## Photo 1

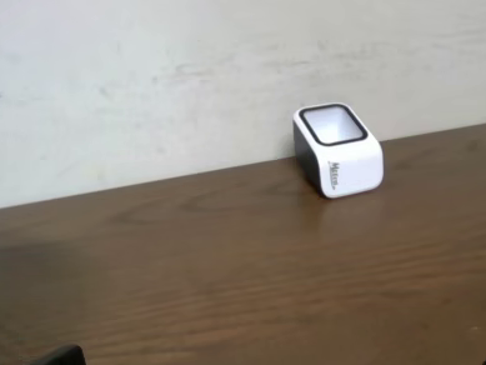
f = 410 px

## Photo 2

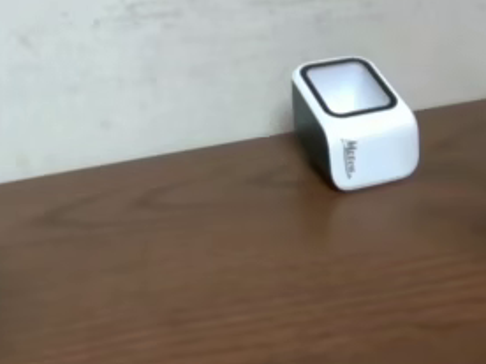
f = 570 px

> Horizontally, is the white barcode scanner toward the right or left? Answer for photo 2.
Right
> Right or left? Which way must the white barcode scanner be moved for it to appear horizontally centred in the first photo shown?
Left
